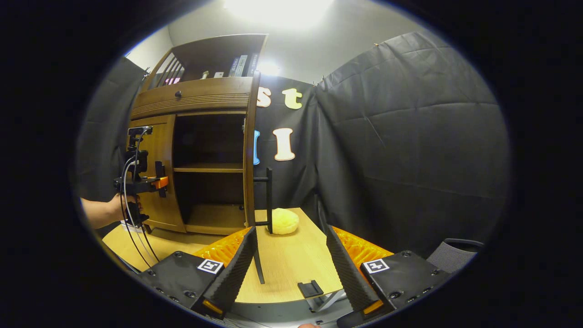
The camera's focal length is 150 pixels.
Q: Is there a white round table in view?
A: nope
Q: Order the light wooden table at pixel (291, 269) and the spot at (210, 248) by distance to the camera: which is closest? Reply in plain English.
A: The spot at (210, 248), it seems.
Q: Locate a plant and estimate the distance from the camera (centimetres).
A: The camera can't see the plant from here.
